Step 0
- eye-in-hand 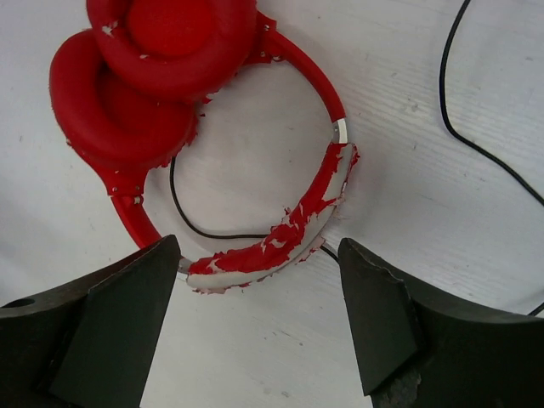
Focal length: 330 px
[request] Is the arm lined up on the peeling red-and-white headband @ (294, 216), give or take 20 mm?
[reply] no
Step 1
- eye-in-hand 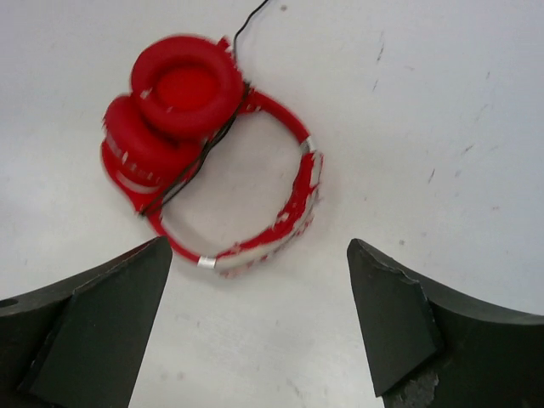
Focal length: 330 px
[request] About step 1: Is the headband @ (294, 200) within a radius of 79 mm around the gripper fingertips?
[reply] no
